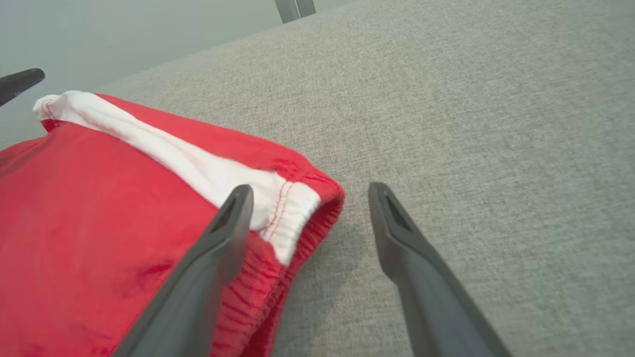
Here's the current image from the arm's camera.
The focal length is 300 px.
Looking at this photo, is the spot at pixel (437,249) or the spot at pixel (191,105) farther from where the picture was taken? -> the spot at pixel (191,105)
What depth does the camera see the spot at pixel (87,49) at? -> 60.6 centimetres
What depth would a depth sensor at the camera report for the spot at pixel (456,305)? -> 6.7 centimetres
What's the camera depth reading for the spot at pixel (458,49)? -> 19.6 centimetres
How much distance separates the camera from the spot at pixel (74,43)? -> 59.4 centimetres
